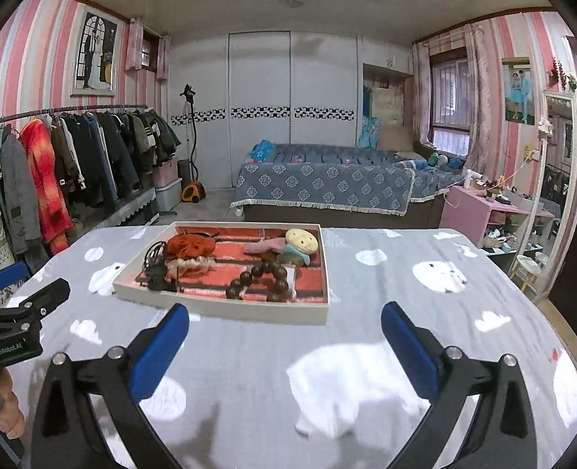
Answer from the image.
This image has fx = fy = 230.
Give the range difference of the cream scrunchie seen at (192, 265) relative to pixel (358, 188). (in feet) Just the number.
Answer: -4.1
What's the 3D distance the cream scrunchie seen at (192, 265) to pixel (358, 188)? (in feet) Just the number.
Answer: 4.8
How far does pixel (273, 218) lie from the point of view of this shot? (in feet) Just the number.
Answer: 5.6
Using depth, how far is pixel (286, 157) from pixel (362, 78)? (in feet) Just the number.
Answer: 6.1
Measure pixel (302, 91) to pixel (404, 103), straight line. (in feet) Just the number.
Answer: 5.7
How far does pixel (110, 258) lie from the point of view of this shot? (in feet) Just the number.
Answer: 1.3
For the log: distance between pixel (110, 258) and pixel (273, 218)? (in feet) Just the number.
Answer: 4.4
